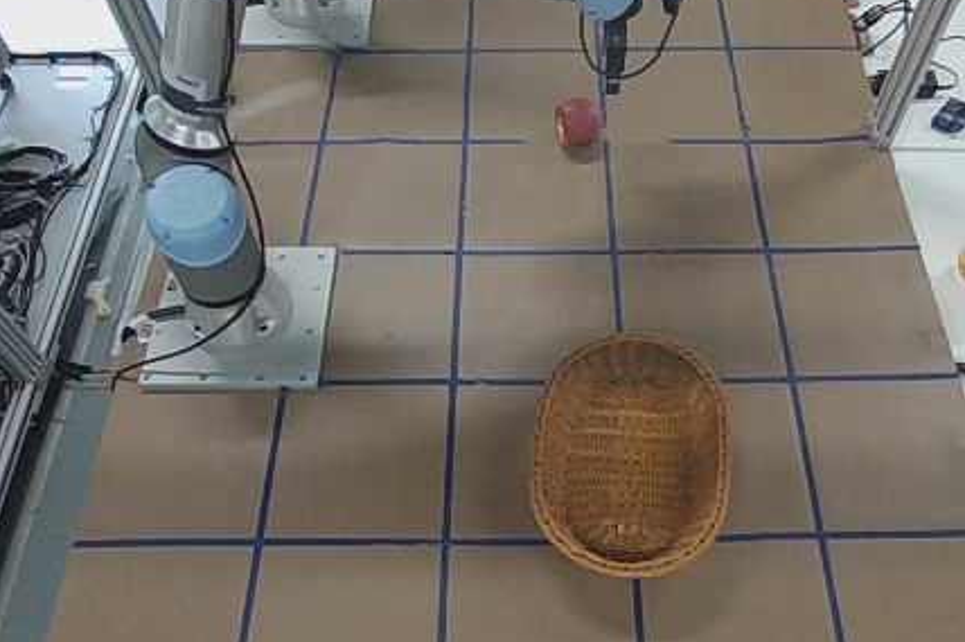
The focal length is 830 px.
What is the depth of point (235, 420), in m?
1.151
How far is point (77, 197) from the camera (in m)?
2.262
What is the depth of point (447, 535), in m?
1.065
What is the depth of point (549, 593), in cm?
103.0
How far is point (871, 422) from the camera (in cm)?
114.5
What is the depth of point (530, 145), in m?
1.415
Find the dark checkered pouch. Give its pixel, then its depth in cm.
(952, 116), 151.7 cm
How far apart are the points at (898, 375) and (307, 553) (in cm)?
84.7
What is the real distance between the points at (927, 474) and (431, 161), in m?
0.909
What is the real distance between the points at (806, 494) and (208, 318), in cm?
84.1
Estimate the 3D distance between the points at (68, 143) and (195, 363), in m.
1.604
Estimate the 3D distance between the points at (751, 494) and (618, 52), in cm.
64.9
